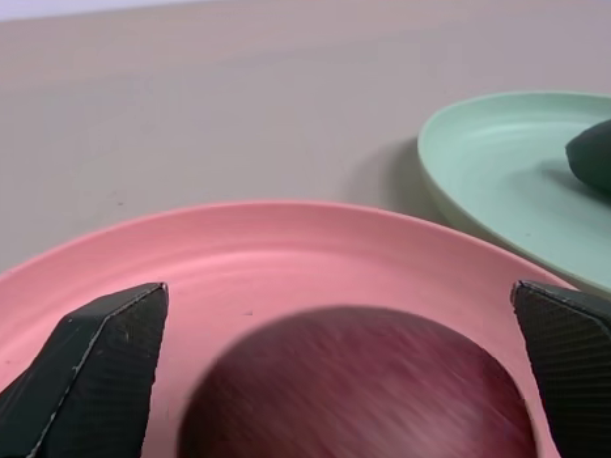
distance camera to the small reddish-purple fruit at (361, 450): 6.9 centimetres.
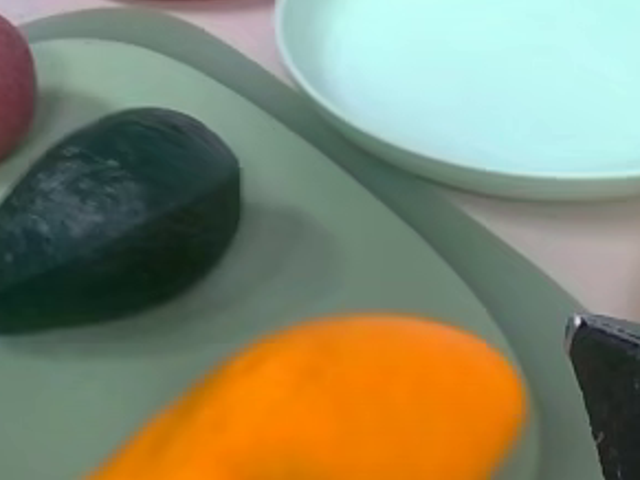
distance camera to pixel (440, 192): 28.6 centimetres.
